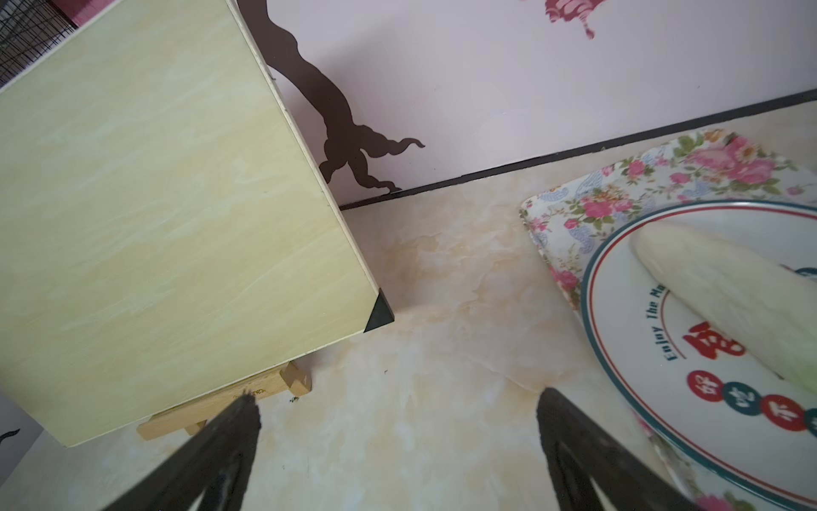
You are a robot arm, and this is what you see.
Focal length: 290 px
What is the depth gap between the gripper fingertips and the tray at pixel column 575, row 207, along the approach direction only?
24.8 centimeters.

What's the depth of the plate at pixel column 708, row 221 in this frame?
23.6 centimeters.

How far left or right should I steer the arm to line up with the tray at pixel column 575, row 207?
Right by 19.9 centimeters.

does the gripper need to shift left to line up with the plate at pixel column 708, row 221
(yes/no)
No.

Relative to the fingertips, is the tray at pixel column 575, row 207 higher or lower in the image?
Higher.

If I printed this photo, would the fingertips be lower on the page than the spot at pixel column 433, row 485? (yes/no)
No.

